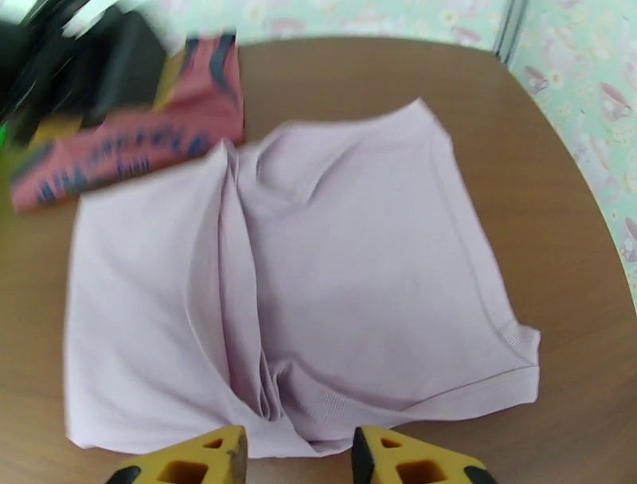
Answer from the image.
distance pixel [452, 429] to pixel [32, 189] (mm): 489
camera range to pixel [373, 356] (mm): 220
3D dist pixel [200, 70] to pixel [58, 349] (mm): 337
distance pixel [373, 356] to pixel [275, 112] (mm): 260
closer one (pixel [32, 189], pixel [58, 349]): pixel [58, 349]
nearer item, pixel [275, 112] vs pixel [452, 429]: pixel [452, 429]
